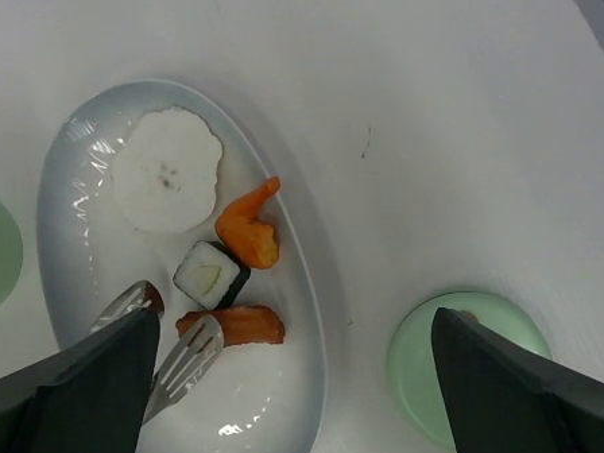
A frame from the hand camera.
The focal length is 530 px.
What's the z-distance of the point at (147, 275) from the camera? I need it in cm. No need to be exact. Estimated at 40 centimeters.
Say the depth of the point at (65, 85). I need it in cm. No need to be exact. Depth: 44 centimeters.
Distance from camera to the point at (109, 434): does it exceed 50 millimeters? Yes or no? Yes.
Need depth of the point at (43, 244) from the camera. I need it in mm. It's about 395 millimeters away.
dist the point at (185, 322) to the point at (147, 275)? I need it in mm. My estimate is 65 millimeters.
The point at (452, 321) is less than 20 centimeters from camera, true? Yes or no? Yes.
